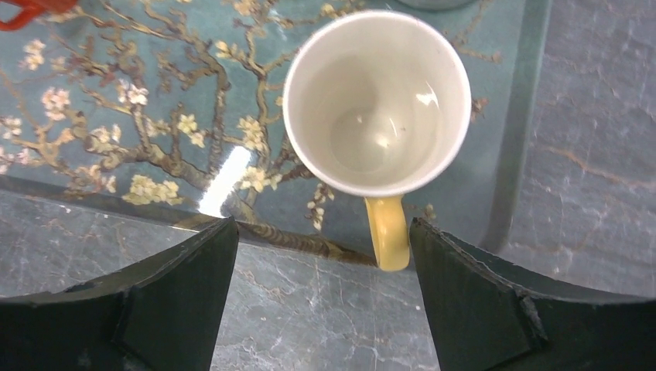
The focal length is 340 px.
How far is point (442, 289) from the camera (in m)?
0.11
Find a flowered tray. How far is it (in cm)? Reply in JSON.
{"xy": [142, 80], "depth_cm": 25.6}
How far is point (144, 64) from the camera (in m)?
0.26
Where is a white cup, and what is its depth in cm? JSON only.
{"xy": [377, 96], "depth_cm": 21.4}
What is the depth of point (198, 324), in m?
0.10
